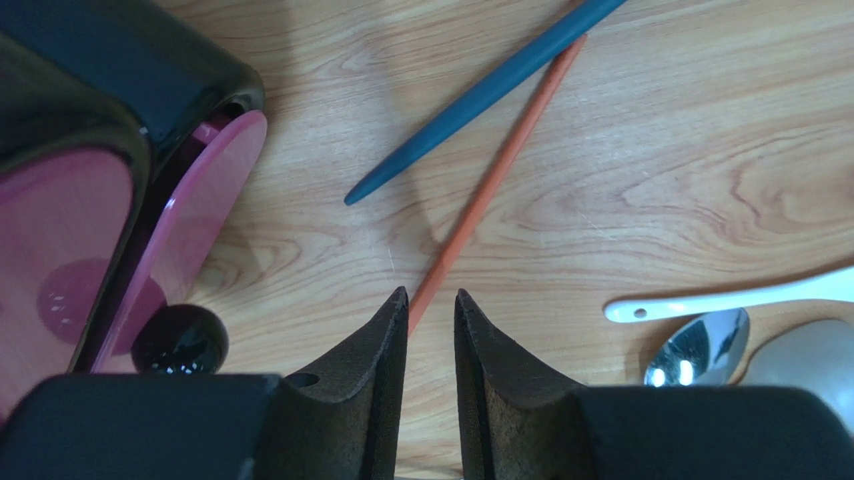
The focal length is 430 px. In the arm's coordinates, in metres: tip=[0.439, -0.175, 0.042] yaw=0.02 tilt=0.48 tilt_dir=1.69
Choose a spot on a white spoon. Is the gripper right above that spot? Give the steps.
White spoon: pixel (828, 285)
Spot straight below the gripper: (435, 265)
Error right in the image ≈ 0.152 m
Error up in the image ≈ -0.002 m
Image right, in the arm's axes = (cos(yaw), sin(yaw)) = (cos(0.02), sin(0.02)) = (1.000, 0.020)
Image up, in the arm's axes = (-sin(yaw), cos(yaw)) = (-0.020, 1.000)
Move = error right · image right + error up · image up = 0.152 · (1.000, 0.020) + (-0.002) · (-0.020, 1.000) = (0.152, 0.001) m
New position = tip + move = (0.439, -0.175) + (0.152, 0.001) = (0.591, -0.174) m
Length of the move = √(0.152² + 0.001²) = 0.152 m
Lined up (within 0.02 m)? 0.152 ≥ 0.02, so no
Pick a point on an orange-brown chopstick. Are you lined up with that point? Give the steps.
Orange-brown chopstick: pixel (476, 209)
Spot straight below the gripper: (435, 265)
Error right in the image ≈ 0.015 m
Error up in the image ≈ 0.025 m
Image right, in the arm's axes = (cos(yaw), sin(yaw)) = (cos(0.02), sin(0.02)) = (1.000, 0.020)
Image up, in the arm's axes = (-sin(yaw), cos(yaw)) = (-0.020, 1.000)
Move = error right · image right + error up · image up = 0.015 · (1.000, 0.020) + 0.025 · (-0.020, 1.000) = (0.014, 0.025) m
New position = tip + move = (0.439, -0.175) + (0.014, 0.025) = (0.453, -0.150) m
Length of the move = √(0.014² + 0.025²) = 0.029 m
Lined up (within 0.02 m)? 0.029 ≥ 0.02, so no
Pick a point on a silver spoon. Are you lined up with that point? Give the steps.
Silver spoon: pixel (701, 354)
Spot straight below the gripper: (435, 265)
Error right in the image ≈ 0.113 m
Error up in the image ≈ -0.036 m
Image right, in the arm's axes = (cos(yaw), sin(yaw)) = (cos(0.02), sin(0.02)) = (1.000, 0.020)
Image up, in the arm's axes = (-sin(yaw), cos(yaw)) = (-0.020, 1.000)
Move = error right · image right + error up · image up = 0.113 · (1.000, 0.020) + (-0.036) · (-0.020, 1.000) = (0.114, -0.034) m
New position = tip + move = (0.439, -0.175) + (0.114, -0.034) = (0.553, -0.209) m
Length of the move = √(0.114² + (-0.034)²) = 0.119 m
Lined up (within 0.02 m)? 0.119 ≥ 0.02, so no
